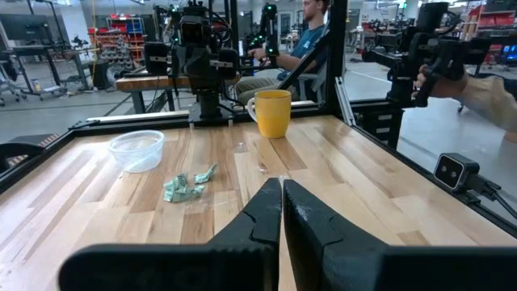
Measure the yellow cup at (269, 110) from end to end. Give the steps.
Physical size ~ 11.3 cm
Edge pixels: (269, 90), (269, 137)
Size in the image = 137 - 90 = 47 px
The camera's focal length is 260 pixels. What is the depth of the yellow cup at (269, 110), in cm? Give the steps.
Depth = focal length * physical size / size in the image = 260 * 11.3 / 47 = 62.5 cm
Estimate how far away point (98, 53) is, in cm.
412.3
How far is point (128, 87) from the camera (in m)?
1.351
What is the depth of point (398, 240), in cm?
31.7
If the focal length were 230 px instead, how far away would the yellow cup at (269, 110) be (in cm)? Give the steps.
Depth = focal length * physical size / size in the image = 230 * 11.3 / 47 = 55.3 cm
